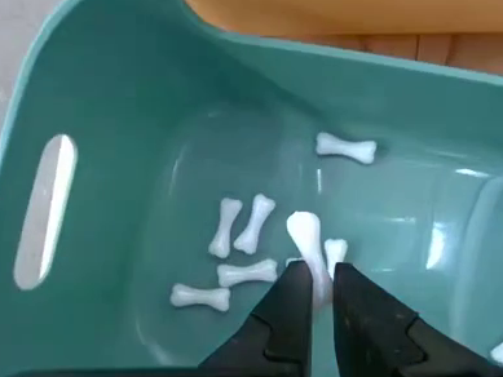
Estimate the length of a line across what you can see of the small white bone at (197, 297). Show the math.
Real size ≈ 2.4 cm
Edge pixels: (171, 295), (227, 300)
Size in pixels = √((227 - 171)² + (300 - 295)²) = 56 px
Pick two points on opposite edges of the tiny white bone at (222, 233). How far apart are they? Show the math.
Real size ≈ 2.5 cm
Edge pixels: (216, 256), (232, 199)
Size in pixels = √((232 - 216)² + (256 - 199)²) = 59 px
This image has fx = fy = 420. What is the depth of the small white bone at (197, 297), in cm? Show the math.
Depth = focal length × real size / size in pixels = 420 × 2.4 / 56 = 18.0 cm
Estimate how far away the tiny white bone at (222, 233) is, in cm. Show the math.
Depth = focal length × real size / size in pixels = 420 × 2.5 / 59 = 17.8 cm
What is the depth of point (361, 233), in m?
0.17
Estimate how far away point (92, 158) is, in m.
0.14
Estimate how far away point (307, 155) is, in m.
0.18
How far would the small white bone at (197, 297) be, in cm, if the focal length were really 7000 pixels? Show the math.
Depth = focal length × real size / size in pixels = 7000 × 2.4 / 56 = 300.0 cm
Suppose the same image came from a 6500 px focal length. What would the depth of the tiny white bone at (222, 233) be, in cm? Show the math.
Depth = focal length × real size / size in pixels = 6500 × 2.5 / 59 = 275.4 cm
